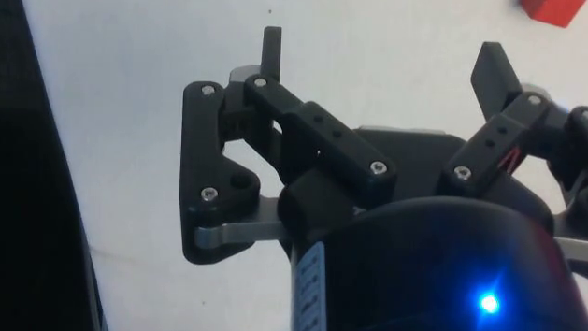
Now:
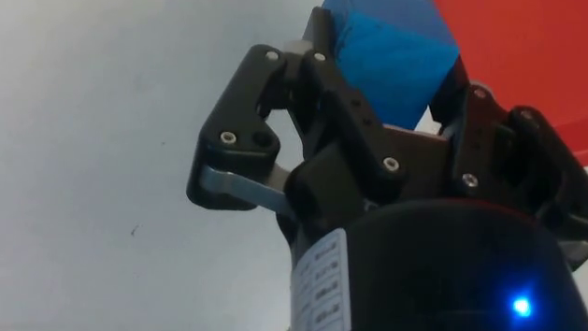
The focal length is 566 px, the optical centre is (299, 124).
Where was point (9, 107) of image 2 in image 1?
[293, 68]
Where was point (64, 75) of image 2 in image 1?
[360, 57]
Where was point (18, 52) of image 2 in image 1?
[340, 26]
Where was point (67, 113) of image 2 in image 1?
[335, 89]
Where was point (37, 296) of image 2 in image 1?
[172, 233]
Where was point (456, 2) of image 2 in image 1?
out of view
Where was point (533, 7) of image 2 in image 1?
out of view
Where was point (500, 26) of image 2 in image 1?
out of view
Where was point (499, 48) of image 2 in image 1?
out of view
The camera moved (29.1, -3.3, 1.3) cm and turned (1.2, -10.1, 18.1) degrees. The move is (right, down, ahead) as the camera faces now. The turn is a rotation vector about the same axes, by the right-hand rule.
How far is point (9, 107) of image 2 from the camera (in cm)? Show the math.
Same point in image 1: (293, 68)
Lens distortion: small
With the camera's turn undone = (293, 68) rotated by (-1.2, 10.1, -18.1) degrees = (376, 68)
Disparity in x = 376 - 9 = 367 px
Pixels from centre = 376 - 299 = 77 px
Depth = (focal length * move right - pixels from centre * move ahead) / disparity = (566 * 29.1 - 77 * 1.3) / 367 = (16470.6 - 100.1) / 367 = 16370.5 / 367 = 44.6 cm
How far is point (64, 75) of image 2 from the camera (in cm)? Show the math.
Same point in image 1: (360, 57)
Lens distortion: small
With the camera's turn undone = (360, 57) rotated by (-1.2, 10.1, -18.1) degrees = (439, 35)
Disparity in x = 439 - 64 = 375 px
Pixels from centre = 439 - 299 = 140 px
Depth = (focal length * move right - pixels from centre * move ahead) / disparity = (566 * 29.1 - 140 * 1.3) / 375 = (16470.6 - 182) / 375 = 16288.6 / 375 = 43.4 cm
